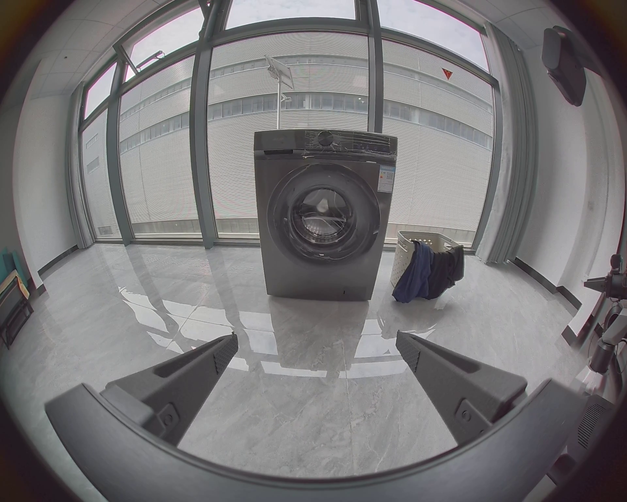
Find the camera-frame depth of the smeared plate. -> I can't see the smeared plate here.
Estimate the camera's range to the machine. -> About 729 millimeters.
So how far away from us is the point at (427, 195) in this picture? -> Estimated at 1395 millimeters.
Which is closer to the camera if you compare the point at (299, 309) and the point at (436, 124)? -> The point at (299, 309) is nearer.
